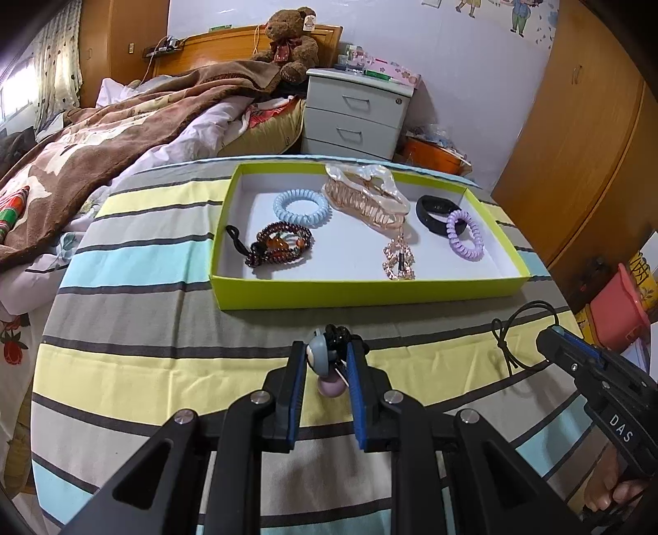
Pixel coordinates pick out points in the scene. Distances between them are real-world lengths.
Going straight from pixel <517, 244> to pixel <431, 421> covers thirteen inches.
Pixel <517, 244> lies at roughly eleven inches from the camera.
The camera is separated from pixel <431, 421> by three inches.
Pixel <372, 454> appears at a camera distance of five inches.
